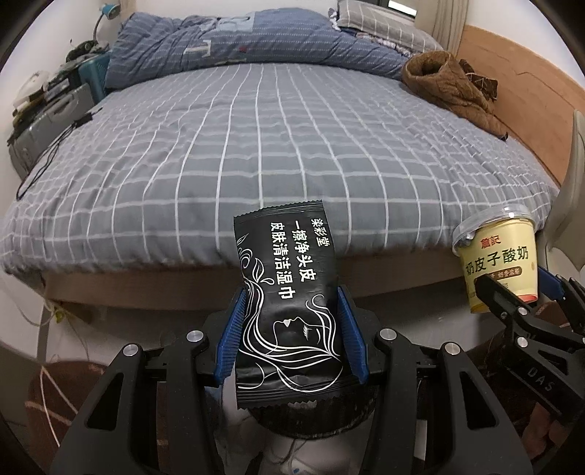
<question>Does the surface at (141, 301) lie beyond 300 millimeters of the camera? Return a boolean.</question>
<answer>True</answer>
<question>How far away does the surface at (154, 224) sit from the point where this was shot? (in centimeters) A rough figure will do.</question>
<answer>Its depth is about 22 centimeters.</answer>
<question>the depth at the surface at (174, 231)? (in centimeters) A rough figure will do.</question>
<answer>Looks like 23 centimeters.</answer>
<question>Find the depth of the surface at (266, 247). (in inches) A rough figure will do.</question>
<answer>I'd estimate 5 inches.</answer>
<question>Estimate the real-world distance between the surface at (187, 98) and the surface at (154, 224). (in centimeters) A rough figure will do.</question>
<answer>Roughly 41 centimeters in a straight line.</answer>
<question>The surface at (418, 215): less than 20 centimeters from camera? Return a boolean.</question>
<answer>False</answer>
